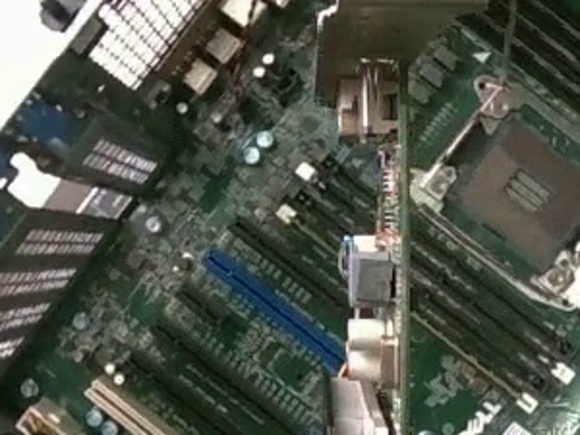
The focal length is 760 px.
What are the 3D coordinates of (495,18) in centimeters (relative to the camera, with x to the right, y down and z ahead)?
(9.7, -9.4, 35.8)

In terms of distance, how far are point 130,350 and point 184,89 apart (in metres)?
0.127

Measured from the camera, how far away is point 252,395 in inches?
14.16

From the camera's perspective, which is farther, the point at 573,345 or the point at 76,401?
the point at 76,401

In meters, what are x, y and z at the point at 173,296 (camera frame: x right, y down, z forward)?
(-0.056, 0.038, 0.366)

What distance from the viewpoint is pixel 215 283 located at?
365 millimetres

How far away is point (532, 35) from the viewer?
355 mm

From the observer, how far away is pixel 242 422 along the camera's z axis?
0.361 metres

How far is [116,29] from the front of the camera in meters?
0.279

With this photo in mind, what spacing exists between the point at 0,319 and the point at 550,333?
0.794 feet

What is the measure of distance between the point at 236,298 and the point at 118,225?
0.067 metres

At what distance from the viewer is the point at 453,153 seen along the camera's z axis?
35.7 centimetres

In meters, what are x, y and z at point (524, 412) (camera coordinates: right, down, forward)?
(0.110, 0.092, 0.350)

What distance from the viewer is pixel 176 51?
34.0 cm

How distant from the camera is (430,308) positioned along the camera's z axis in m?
0.354

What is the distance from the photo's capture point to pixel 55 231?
301mm

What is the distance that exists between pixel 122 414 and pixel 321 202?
136 millimetres

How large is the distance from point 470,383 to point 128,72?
20.7cm

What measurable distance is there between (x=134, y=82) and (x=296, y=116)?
0.260ft
